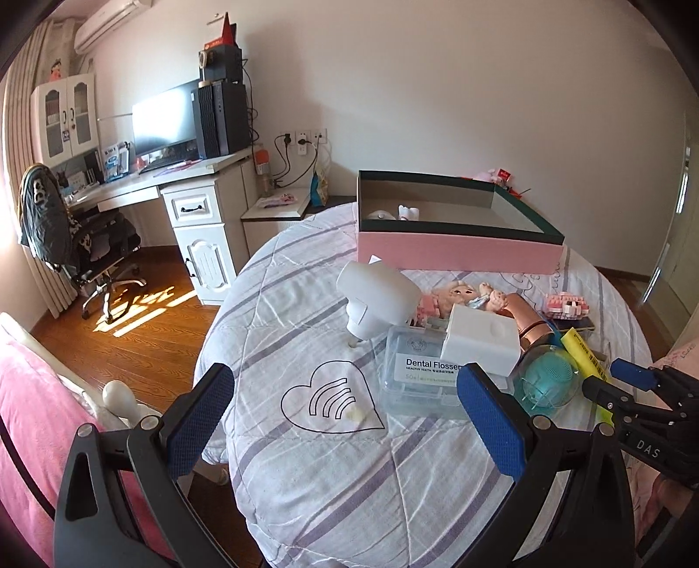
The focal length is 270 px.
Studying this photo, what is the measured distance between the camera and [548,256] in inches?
10.96

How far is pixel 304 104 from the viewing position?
1.172 metres

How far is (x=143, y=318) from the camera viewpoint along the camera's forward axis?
48.75 inches

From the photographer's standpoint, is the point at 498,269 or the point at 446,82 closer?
the point at 498,269

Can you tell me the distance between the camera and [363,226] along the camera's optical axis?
0.278 m

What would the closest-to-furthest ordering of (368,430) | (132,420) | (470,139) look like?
(368,430) → (132,420) → (470,139)

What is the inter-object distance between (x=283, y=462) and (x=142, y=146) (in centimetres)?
184.1

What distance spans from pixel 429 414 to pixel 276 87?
5.080 ft

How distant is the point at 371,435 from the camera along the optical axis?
0.149 metres

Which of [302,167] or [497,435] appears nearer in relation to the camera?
[497,435]

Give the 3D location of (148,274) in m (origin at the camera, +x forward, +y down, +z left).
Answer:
(1.589, -0.097, 1.417)

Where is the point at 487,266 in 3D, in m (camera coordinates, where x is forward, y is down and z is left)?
(0.294, -0.025, -0.176)

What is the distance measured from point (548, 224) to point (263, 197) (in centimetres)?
132.7

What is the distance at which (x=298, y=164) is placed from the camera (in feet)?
4.447

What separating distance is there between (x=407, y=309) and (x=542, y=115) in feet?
5.738

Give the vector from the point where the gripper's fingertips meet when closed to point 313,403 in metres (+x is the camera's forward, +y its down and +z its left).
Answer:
(0.038, 0.044, 0.020)

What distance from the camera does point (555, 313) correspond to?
206 millimetres

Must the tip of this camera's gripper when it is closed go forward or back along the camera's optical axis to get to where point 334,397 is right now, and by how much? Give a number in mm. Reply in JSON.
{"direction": "forward", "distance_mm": 42}

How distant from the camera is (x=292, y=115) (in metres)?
1.210

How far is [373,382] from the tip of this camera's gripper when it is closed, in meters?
0.065

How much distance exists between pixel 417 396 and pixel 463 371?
5.7cm

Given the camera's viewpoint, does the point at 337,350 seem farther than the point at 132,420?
No

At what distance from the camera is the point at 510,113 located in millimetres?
1060

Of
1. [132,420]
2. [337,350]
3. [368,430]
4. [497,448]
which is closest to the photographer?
[497,448]

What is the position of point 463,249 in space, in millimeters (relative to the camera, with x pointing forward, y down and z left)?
(283, -43, -137)

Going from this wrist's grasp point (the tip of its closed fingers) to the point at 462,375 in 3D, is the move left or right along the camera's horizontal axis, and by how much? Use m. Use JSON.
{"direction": "right", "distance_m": 0.051}

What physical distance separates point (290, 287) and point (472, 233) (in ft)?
0.678
